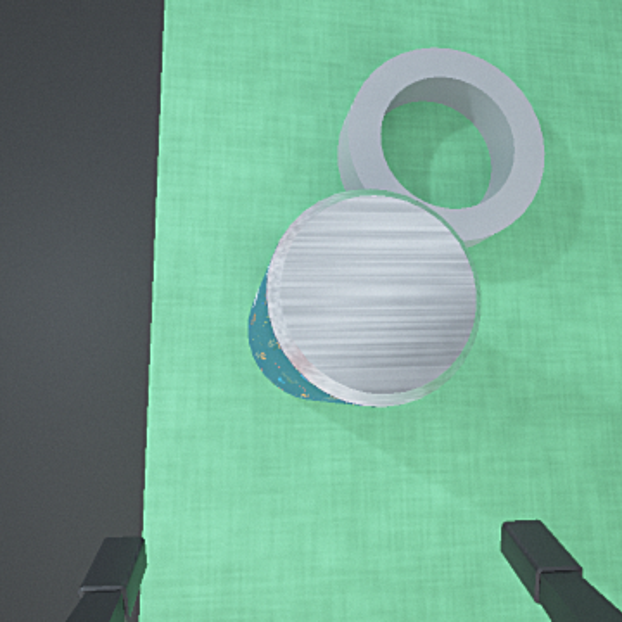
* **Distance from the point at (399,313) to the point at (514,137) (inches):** 7
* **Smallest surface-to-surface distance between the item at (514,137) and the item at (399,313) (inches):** 1
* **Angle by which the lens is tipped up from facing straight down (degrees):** 14
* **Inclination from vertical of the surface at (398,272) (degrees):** 90
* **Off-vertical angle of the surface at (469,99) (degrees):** 0
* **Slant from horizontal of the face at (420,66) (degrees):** 0
